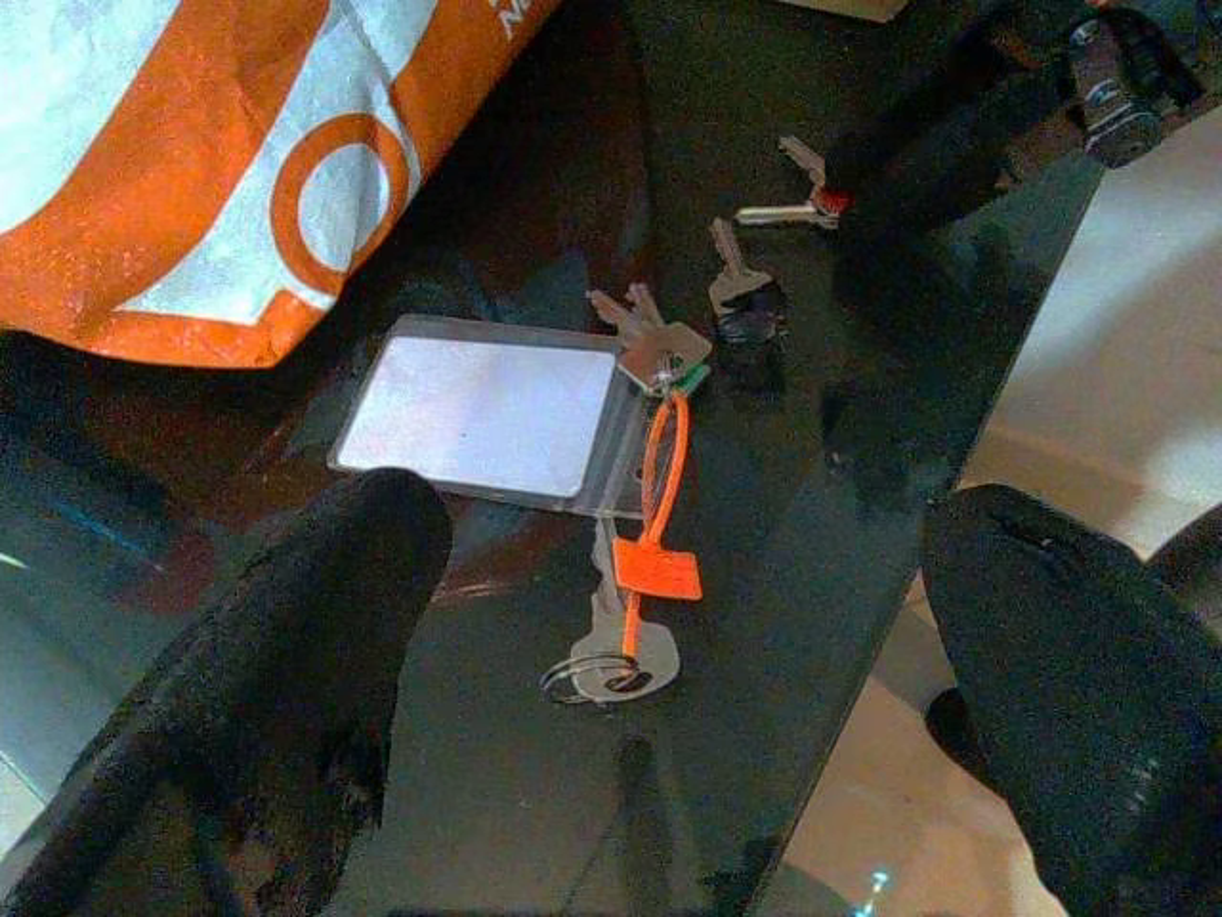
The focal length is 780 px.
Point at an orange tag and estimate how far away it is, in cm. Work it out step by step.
Location: (652, 572)
Endpoints: (616, 563), (700, 580)
Span in the image = √((700 - 616)² + (580 - 563)²) = 86 px
True span ≈ 2.3 cm
Depth = focal length · true span / span in the image = 780 · 2.3 / 86 = 20.9 cm
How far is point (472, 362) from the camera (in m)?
0.26
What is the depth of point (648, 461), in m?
0.23
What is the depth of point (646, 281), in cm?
26.4
